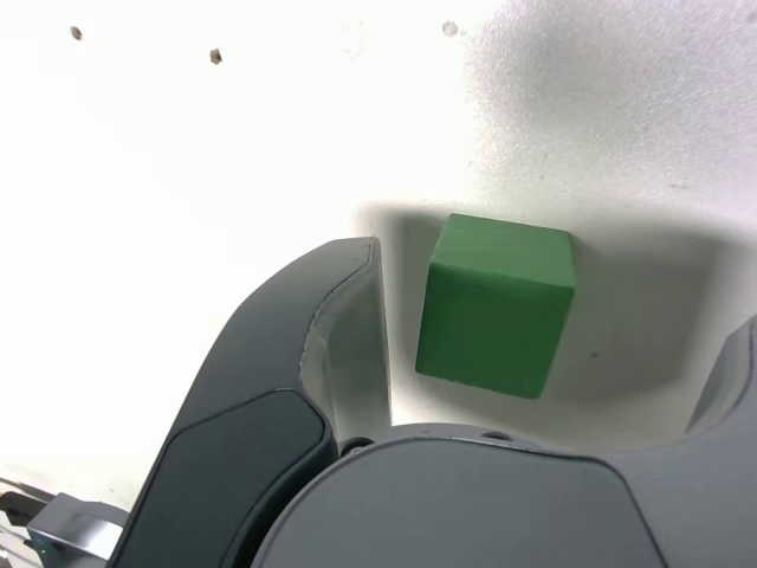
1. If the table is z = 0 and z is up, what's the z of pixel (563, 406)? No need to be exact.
About 0 inches.
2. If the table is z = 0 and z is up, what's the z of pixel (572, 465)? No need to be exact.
About 4 inches.
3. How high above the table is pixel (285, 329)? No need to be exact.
About 4 inches.
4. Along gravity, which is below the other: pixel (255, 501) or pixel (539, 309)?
Pixel (539, 309).
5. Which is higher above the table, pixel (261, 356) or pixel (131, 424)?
Pixel (261, 356).
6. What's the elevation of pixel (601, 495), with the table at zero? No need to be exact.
About 4 inches.
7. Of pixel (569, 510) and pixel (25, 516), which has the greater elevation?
Pixel (569, 510).
